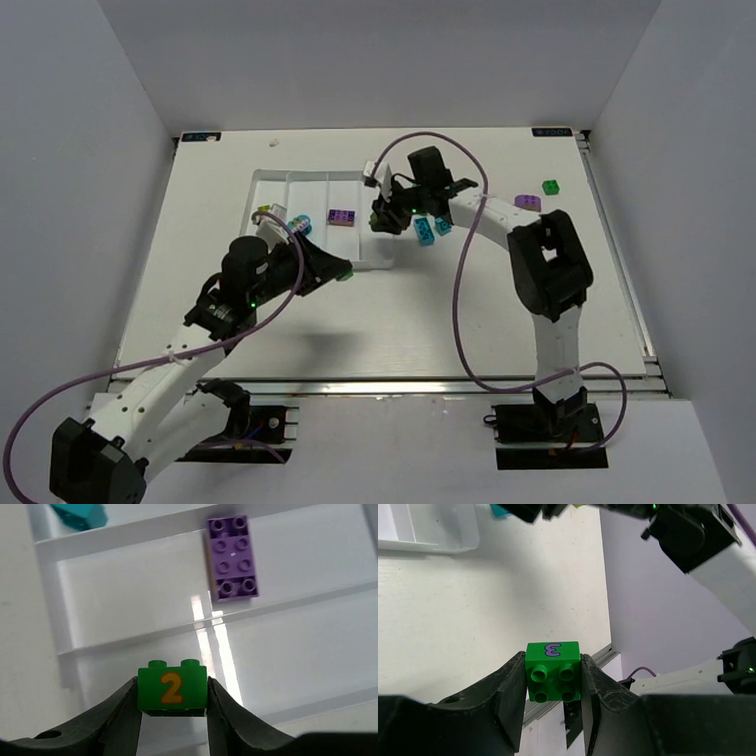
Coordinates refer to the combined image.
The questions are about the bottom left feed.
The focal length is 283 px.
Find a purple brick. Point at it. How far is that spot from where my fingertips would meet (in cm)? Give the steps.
Where the fingertips would meet: at (174, 684), depth: about 14.9 cm
Purple brick: at (232, 557), depth: about 20.7 cm
Forward = object depth - fingertip depth = 20.7 - 14.9 = 5.8 cm
Right of the fingertips: about 4.0 cm
Down from the fingertips: about -8.7 cm
Straight-line distance = sqrt(forward^2 + right^2 + down^2) = sqrt(5.8^2 + 4.0^2 + (-8.7)^2) = 11.2 cm
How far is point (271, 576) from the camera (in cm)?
22.7
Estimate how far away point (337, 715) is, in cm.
22.1
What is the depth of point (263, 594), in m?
0.225
